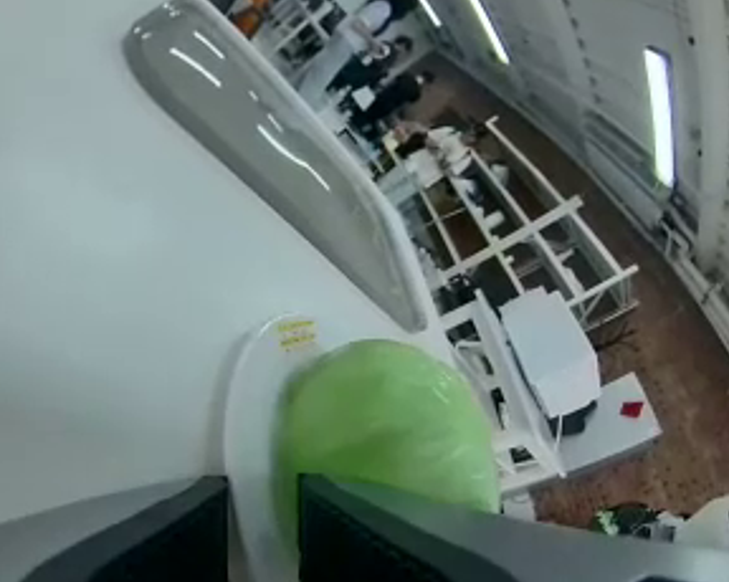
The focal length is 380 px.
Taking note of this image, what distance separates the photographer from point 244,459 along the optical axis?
0.366 feet

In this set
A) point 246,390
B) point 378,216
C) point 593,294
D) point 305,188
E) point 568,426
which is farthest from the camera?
point 593,294

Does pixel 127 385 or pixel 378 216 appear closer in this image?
pixel 127 385

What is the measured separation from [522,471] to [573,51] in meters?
4.020

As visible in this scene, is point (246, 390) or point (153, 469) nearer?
point (153, 469)

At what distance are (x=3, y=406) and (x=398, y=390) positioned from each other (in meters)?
0.116

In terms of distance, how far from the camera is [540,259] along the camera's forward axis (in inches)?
166.55

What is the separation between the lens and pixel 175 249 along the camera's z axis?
13.8 centimetres

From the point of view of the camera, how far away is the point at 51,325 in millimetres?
79

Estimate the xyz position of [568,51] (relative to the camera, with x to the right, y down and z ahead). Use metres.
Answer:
(2.235, -2.421, 3.571)

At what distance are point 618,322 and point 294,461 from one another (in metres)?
4.222

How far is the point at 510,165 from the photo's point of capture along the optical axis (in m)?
4.750

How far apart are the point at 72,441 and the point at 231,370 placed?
0.218 feet

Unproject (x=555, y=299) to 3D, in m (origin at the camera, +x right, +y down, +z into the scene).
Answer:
(0.733, 0.035, 1.465)

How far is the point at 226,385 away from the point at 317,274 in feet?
0.424

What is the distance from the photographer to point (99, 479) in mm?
74

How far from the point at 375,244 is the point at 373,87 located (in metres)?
3.933

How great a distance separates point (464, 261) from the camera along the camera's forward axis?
4.216 m

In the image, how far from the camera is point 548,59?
165.97 inches

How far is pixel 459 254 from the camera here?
174.96 inches

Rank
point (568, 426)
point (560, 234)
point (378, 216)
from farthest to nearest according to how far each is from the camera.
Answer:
point (560, 234)
point (568, 426)
point (378, 216)

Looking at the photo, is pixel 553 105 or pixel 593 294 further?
pixel 553 105

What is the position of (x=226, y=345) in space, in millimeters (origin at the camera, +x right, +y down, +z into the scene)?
(-52, 21, 139)
